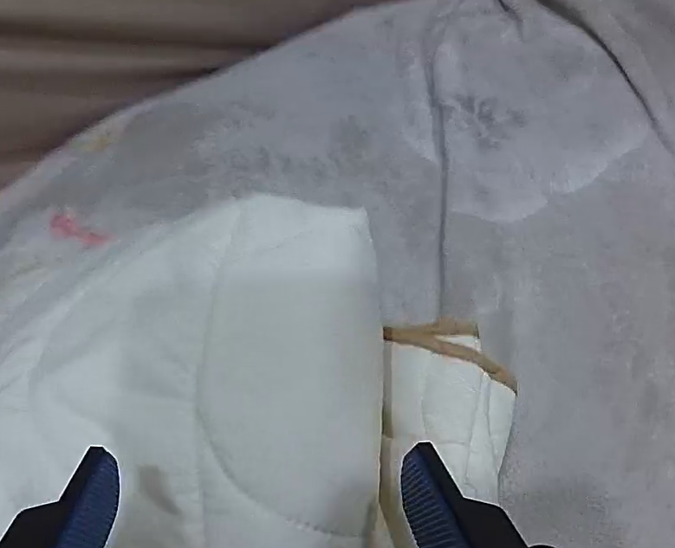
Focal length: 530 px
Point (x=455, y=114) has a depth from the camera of 36.6 centimeters.
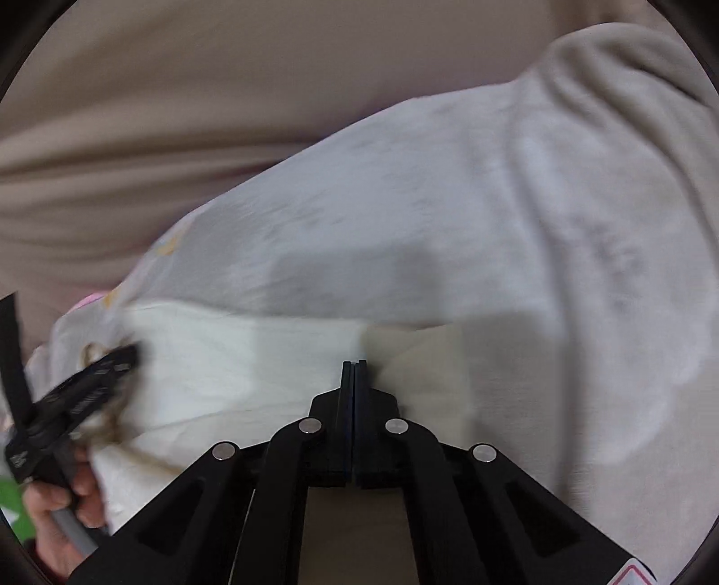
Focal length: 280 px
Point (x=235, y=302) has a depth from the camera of 16.0 centimeters.
